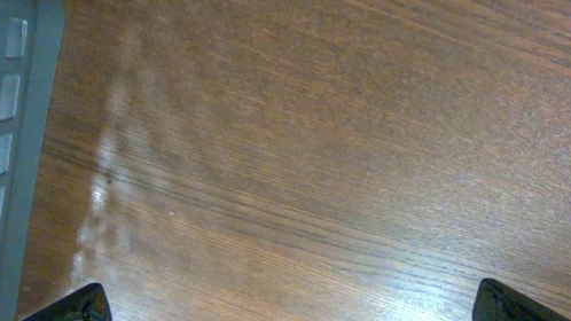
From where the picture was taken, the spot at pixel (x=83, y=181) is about 11.1 in away.
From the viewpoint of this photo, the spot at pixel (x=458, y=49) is 8.8 in away.
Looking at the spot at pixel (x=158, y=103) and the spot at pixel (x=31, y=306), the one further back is the spot at pixel (x=31, y=306).
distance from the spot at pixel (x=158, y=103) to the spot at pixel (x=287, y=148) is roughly 3.7 in
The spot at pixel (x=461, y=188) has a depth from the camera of 9.6 in.
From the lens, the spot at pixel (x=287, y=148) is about 10.0 in away.
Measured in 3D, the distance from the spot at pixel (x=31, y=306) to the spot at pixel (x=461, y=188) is 14.2 in.
